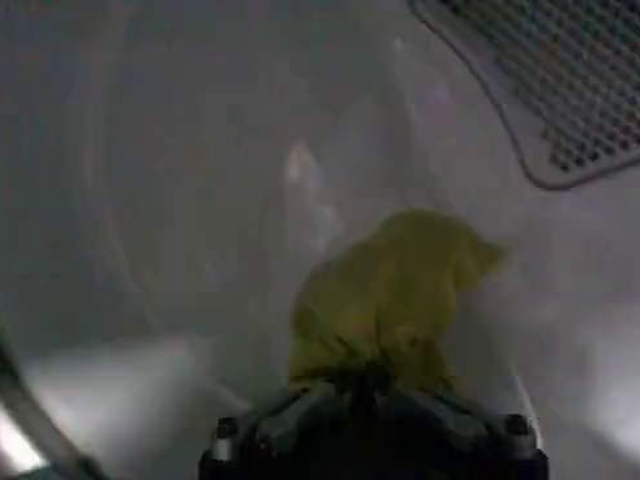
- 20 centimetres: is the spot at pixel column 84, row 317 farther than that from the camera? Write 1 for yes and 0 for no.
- 1
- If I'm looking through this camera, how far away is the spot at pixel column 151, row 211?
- 32.5 centimetres
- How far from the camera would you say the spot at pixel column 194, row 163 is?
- 31.7 centimetres
